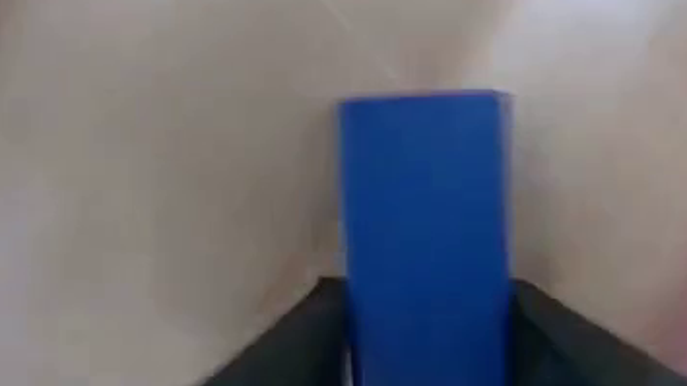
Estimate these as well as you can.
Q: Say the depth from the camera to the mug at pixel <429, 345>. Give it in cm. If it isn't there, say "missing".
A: missing
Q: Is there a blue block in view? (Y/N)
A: Y.
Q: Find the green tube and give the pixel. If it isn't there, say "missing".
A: missing
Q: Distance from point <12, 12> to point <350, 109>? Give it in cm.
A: Roughly 4.9 centimetres.
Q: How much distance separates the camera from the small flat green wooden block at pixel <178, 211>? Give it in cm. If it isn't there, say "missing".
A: missing
